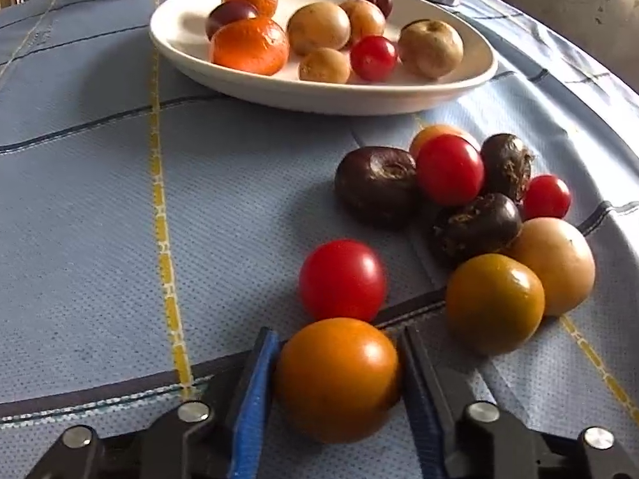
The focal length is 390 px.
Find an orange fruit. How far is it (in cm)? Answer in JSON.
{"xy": [336, 373], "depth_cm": 9.2}
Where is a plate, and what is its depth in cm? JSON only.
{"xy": [177, 22], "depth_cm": 24.2}
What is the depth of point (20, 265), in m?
0.13
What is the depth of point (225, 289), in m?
0.14
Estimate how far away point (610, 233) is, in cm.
18.1
